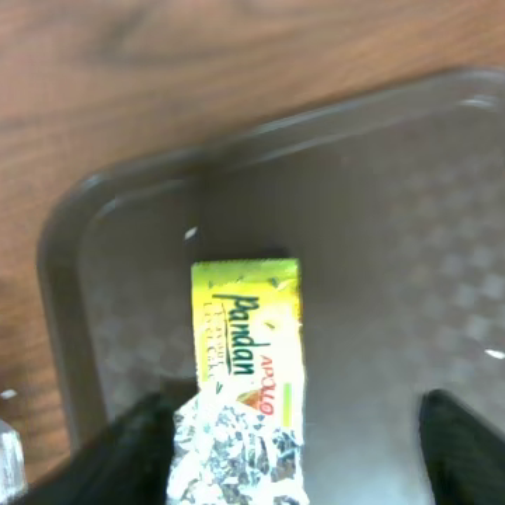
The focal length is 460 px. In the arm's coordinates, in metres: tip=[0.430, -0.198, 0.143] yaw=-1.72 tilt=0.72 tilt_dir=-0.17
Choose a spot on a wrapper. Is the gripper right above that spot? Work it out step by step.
Wrapper: at (246, 372)
Spot straight below the gripper: (289, 393)
Gap right in the image ≈ -0.021 m
Gap up in the image ≈ 0.010 m
Image right, in the arm's axes = (cos(yaw), sin(yaw)) = (cos(-1.72), sin(-1.72)) = (-0.149, -0.989)
Image up, in the arm's axes = (-sin(yaw), cos(yaw)) = (0.989, -0.149)
Move = gap right × image right + gap up × image up = -0.021 × (-0.149, -0.989) + 0.010 × (0.989, -0.149) = (0.013, 0.019) m
New position = tip + move = (0.430, -0.198) + (0.013, 0.019) = (0.443, -0.179) m
Length of the move = √(0.013² + 0.019²) = 0.023 m
Lined up (within 0.02 m)? 0.023 ≥ 0.02, so no
